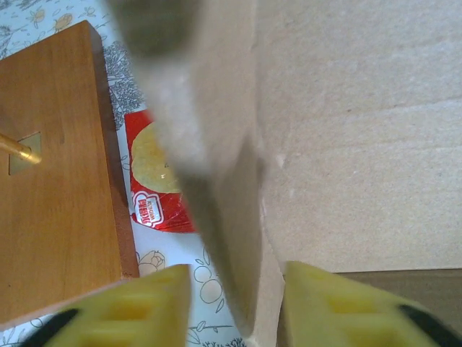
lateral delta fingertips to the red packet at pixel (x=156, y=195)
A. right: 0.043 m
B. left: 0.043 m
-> B.
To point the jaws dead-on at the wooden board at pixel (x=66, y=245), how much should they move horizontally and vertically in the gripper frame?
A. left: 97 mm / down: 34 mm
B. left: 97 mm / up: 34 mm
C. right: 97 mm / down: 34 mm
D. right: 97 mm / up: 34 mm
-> A.
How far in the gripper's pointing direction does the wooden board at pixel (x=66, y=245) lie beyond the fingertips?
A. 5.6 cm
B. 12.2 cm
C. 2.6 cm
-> A.
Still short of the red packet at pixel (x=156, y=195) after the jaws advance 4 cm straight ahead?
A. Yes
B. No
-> A.
